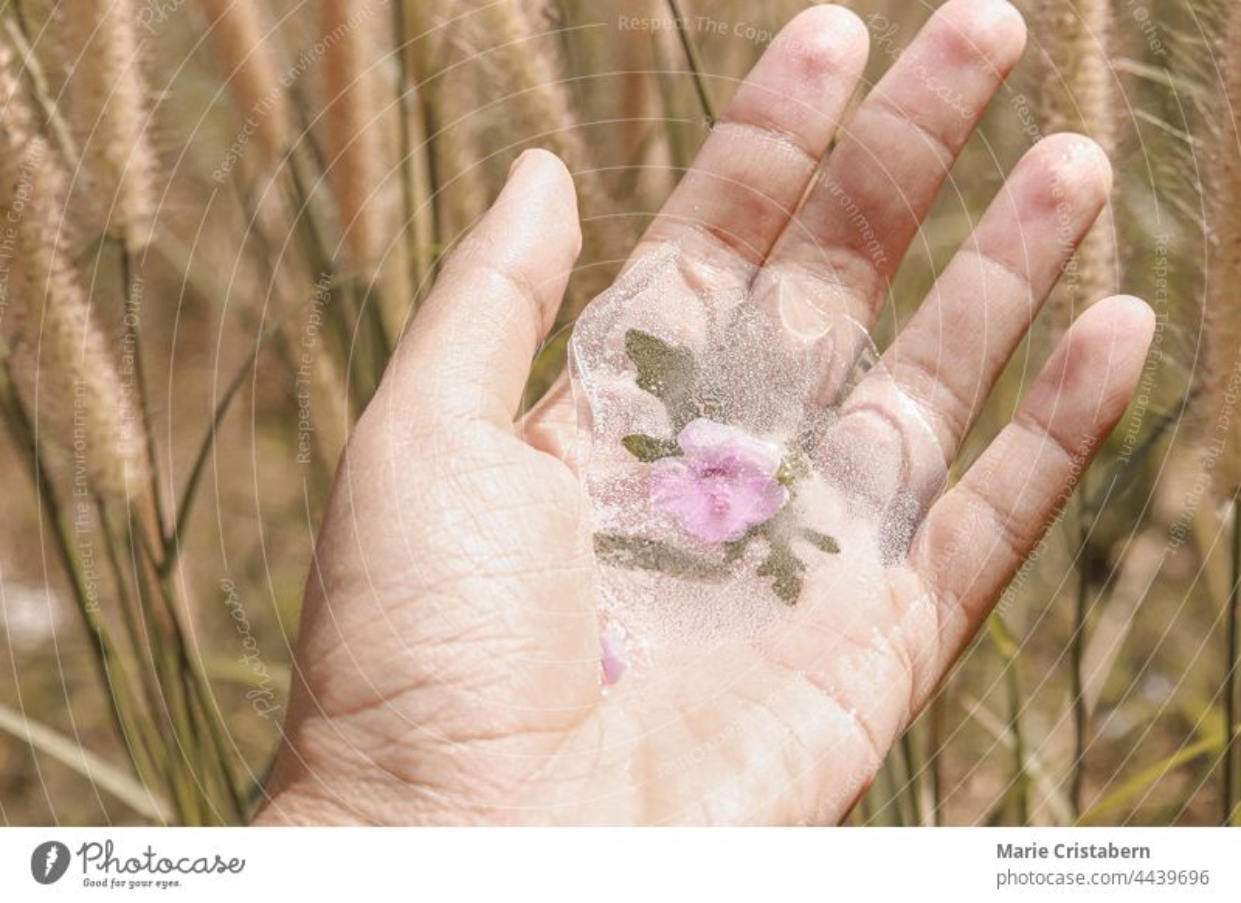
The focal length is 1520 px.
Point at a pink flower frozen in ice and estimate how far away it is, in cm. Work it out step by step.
Location: (719, 481)
Endpoints: (650, 480), (787, 489)
Apparent size = sqrt((787 - 650)^2 + (489 - 480)^2) = 137 px
Actual size: about 2.2 cm
Distance = focal length * actual size / apparent size = 1520 * 2.2 / 137 = 24.4 cm
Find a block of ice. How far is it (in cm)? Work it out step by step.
Location: (737, 460)
Endpoints: (672, 245), (768, 636)
Apparent size = sqrt((768 - 672)^2 + (636 - 245)^2) = 403 px
Actual size: about 6.5 cm
Distance = focal length * actual size / apparent size = 1520 * 6.5 / 403 = 24.5 cm
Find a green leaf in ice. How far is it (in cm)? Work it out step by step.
Location: (666, 374)
Endpoints: (635, 329), (694, 418)
Apparent size = sqrt((694 - 635)^2 + (418 - 329)^2) = 107 px
Actual size: about 1.7 cm
Distance = focal length * actual size / apparent size = 1520 * 1.7 / 107 = 24.1 cm
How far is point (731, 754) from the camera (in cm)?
23.6
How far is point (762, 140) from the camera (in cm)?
25.6
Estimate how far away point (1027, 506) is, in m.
0.249
